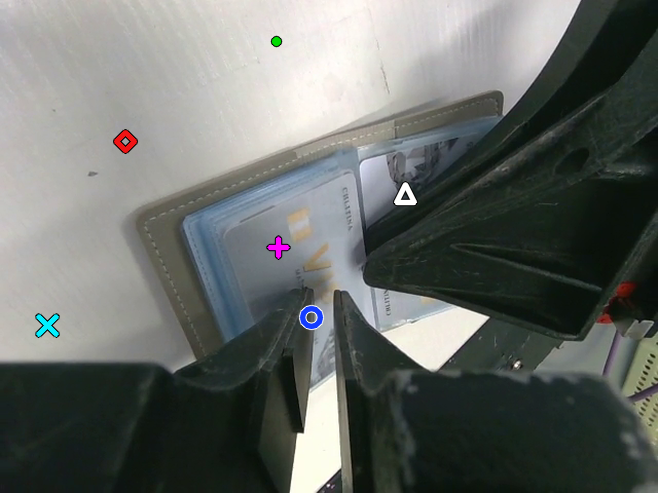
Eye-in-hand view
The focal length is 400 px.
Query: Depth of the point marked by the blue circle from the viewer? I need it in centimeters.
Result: 14.6 centimeters.
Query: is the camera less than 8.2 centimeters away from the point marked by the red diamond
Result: No.
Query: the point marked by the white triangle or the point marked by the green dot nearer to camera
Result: The point marked by the green dot.
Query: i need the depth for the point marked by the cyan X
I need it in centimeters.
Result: 11.5 centimeters.
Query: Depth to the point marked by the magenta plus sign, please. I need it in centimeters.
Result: 14.4 centimeters.
